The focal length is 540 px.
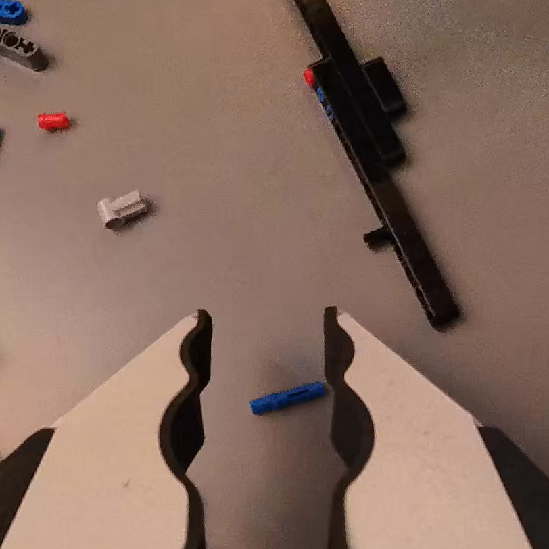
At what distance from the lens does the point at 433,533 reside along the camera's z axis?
0.069 meters

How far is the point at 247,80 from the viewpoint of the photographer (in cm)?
21.6

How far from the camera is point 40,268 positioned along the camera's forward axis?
7.73 inches

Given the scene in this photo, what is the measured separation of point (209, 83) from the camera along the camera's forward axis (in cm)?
21.6

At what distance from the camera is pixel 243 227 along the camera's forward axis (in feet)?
0.642

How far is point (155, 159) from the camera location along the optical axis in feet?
0.682

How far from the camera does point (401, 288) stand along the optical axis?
184mm

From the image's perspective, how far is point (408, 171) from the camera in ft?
0.650
